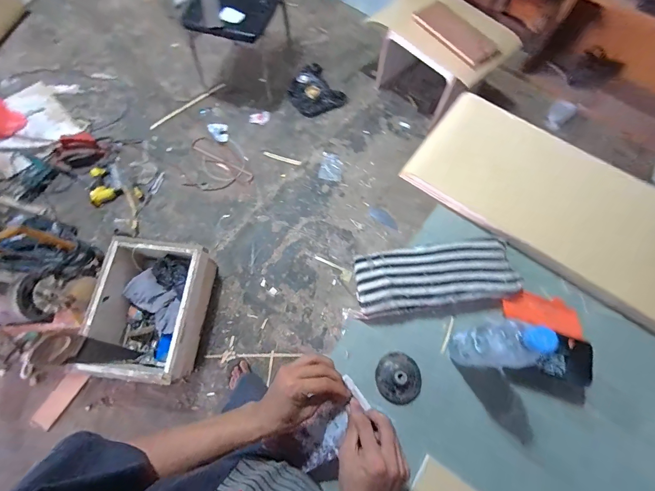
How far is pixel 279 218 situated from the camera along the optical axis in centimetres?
160.4

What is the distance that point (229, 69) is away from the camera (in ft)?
6.594

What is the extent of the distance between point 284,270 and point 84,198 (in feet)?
3.807

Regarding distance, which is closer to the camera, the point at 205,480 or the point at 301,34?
the point at 205,480

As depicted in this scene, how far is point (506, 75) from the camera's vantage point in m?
2.113

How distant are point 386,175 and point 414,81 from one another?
0.631 m

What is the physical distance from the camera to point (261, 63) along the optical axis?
181.1 centimetres

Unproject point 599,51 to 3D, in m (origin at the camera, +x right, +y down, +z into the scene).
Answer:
(1.582, -1.127, 1.817)

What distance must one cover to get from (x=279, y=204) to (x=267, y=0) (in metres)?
1.004

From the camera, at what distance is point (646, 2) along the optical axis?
169.9cm

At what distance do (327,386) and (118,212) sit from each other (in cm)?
166.2

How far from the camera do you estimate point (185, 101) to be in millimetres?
1885

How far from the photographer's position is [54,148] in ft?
5.457

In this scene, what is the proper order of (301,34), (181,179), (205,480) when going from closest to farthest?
1. (205,480)
2. (181,179)
3. (301,34)

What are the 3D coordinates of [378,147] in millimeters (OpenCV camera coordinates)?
(286, -555, 1760)

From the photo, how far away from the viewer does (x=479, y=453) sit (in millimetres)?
559

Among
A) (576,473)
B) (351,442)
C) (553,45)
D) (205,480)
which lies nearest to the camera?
(205,480)

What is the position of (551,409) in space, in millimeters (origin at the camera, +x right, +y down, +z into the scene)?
(417, 306, 582)

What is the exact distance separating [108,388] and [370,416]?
4.613 feet

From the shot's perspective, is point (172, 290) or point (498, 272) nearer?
point (498, 272)

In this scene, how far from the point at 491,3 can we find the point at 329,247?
6.155ft

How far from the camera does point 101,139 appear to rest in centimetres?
170.4

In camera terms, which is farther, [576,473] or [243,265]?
[243,265]
